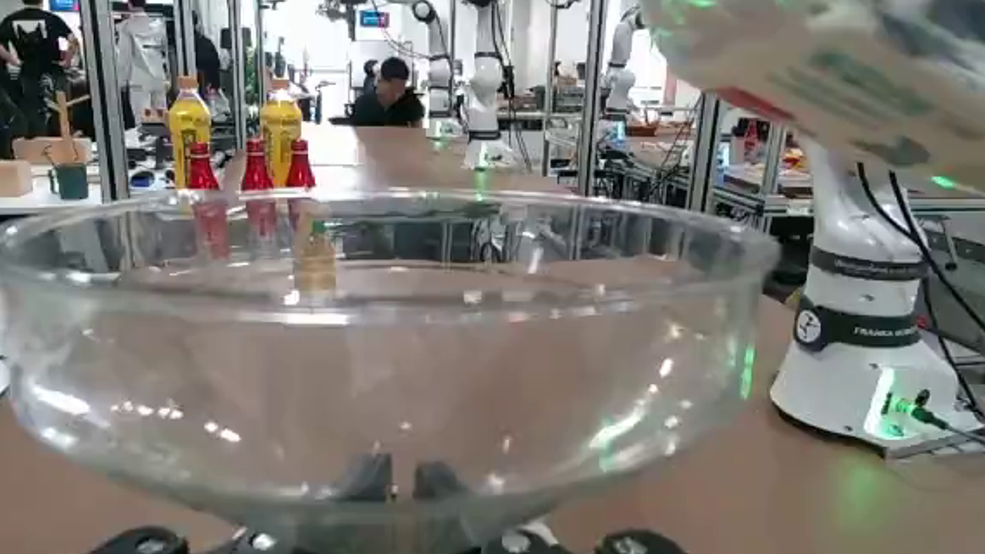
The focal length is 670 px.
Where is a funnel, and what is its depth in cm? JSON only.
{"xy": [225, 354], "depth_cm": 8.1}
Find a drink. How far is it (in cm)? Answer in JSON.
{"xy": [187, 120], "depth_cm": 101.4}
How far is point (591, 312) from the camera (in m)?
0.085
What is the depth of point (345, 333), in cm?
7.9
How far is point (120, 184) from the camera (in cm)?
118.9
